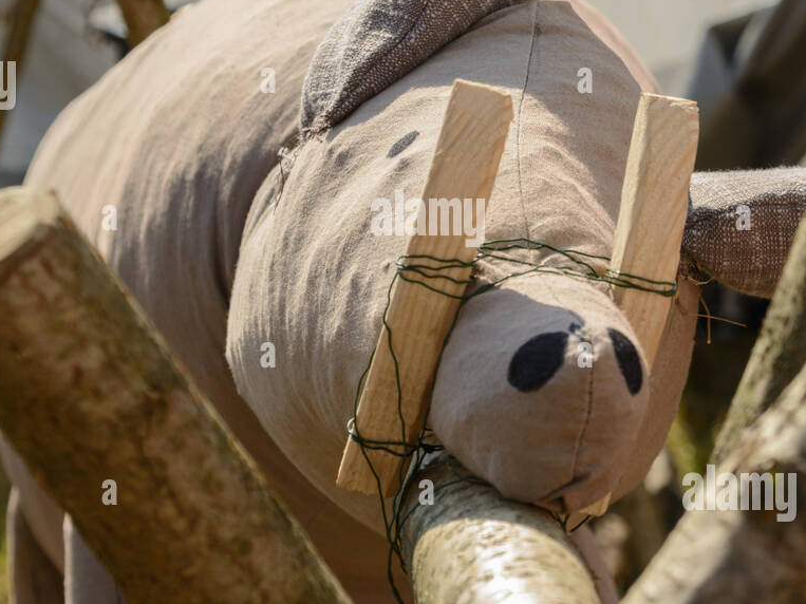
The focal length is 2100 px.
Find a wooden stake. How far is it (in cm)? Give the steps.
Location: (654, 220)
Edges: (598, 516), (668, 97)
Size in pixels = sqrt((668 - 598)**2 + (516 - 97)**2) = 425 px
Real size ~ 18.6 cm
Distance = focal length * real size / size in pixels = 2100 * 18.6 / 425 = 91.9 cm
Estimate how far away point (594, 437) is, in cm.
84.8
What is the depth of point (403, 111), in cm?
100.5
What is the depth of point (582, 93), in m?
1.018
